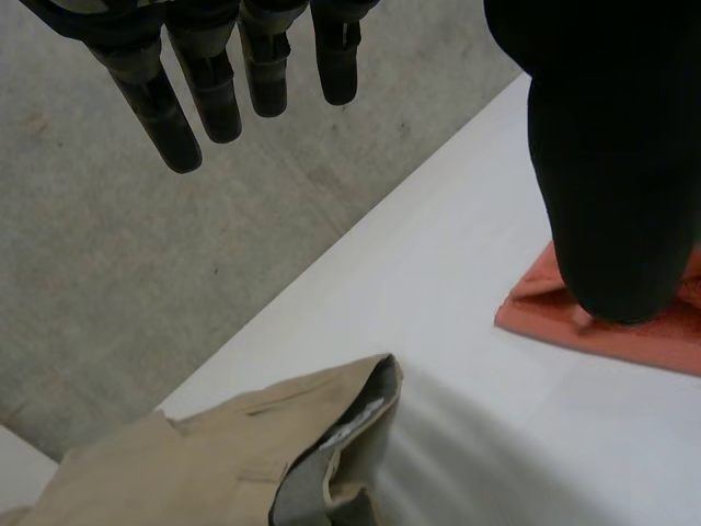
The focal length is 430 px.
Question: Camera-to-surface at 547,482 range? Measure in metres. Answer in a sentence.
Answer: The depth is 0.212 m.

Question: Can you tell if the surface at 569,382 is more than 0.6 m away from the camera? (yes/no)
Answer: no

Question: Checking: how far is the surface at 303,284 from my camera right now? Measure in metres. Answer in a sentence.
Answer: It's about 0.694 m away.

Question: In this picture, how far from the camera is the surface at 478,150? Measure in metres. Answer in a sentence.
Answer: The camera is 0.657 m from the surface at 478,150.

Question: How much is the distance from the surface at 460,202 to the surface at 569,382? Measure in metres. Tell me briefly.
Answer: Around 0.333 m, point to point.

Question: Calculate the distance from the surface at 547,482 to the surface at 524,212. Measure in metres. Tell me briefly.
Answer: ~0.279 m

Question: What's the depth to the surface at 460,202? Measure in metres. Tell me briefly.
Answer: Depth: 0.545 m.

